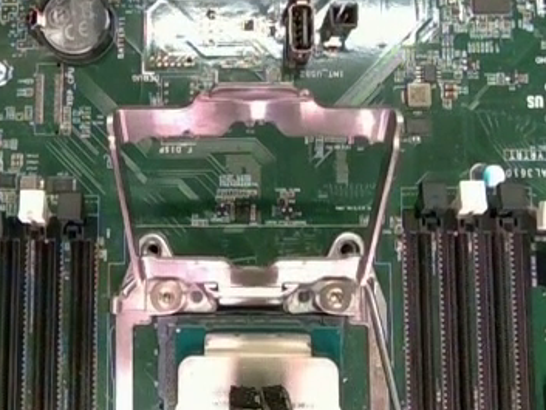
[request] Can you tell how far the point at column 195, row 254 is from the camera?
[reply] Roughly 6.9 inches.
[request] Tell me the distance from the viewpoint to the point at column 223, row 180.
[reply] Roughly 7.0 inches.
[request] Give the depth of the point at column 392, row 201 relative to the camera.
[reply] Roughly 7.1 inches.
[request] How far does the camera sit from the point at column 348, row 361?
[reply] Roughly 6.9 inches.
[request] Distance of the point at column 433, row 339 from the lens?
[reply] Roughly 6.9 inches.
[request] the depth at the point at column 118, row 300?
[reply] Roughly 6.8 inches.
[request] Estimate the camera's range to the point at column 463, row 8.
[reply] Roughly 7.2 inches.
